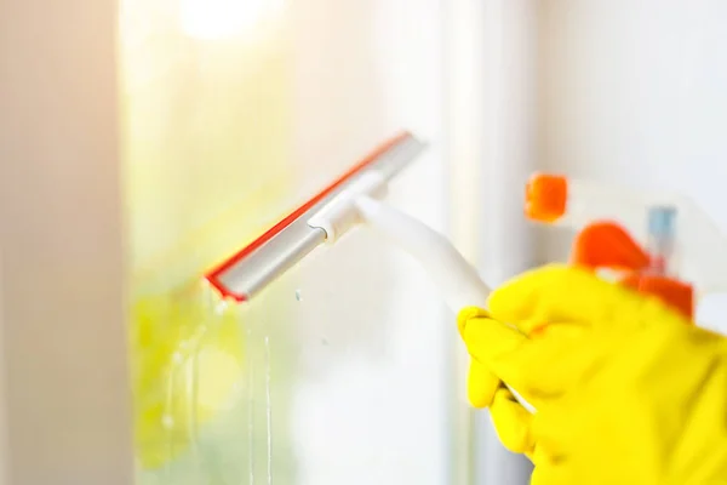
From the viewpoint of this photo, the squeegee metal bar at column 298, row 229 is 0.891 metres away.
